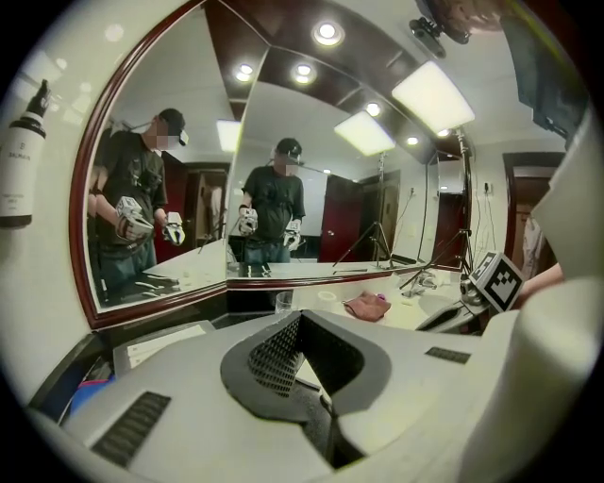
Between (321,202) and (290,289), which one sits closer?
(290,289)

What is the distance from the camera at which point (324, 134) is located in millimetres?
1363

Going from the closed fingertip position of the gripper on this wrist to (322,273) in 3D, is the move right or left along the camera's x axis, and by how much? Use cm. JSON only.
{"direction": "right", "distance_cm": 16.7}

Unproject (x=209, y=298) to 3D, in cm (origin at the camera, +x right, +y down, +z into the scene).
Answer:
(-26.4, 18.1, 37.0)

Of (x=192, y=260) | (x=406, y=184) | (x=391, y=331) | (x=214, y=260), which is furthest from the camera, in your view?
(x=406, y=184)

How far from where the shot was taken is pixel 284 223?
1.088 meters

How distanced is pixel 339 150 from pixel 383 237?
1301 mm

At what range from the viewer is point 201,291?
1.133 ft

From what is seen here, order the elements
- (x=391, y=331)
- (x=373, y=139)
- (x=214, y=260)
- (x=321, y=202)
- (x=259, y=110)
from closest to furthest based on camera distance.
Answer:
(x=391, y=331) < (x=214, y=260) < (x=373, y=139) < (x=259, y=110) < (x=321, y=202)

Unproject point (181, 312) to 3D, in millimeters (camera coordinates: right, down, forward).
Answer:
(-309, 197, 290)

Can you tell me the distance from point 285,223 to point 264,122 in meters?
1.167

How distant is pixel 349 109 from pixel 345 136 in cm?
19.9

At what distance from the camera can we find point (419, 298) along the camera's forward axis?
64.2 cm

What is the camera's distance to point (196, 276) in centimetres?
33.5

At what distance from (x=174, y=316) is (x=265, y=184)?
0.961 m

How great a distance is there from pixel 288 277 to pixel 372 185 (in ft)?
7.250

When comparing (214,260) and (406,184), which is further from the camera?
(406,184)

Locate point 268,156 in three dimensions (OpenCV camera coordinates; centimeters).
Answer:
(-39.1, -110.3, 171.8)

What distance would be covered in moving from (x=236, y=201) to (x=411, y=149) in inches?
79.06

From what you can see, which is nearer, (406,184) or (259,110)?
(259,110)

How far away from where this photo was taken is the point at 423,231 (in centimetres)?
124.3

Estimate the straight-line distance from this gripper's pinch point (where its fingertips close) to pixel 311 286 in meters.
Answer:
0.446

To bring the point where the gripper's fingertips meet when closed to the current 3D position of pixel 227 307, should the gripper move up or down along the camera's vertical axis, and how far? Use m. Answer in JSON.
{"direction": "down", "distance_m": 0.182}

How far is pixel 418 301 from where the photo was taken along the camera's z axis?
2.008 feet

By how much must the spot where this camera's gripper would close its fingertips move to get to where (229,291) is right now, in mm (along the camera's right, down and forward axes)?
(-232, 120, 318)

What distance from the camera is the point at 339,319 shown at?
0.289 feet

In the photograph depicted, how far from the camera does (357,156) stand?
5.534ft
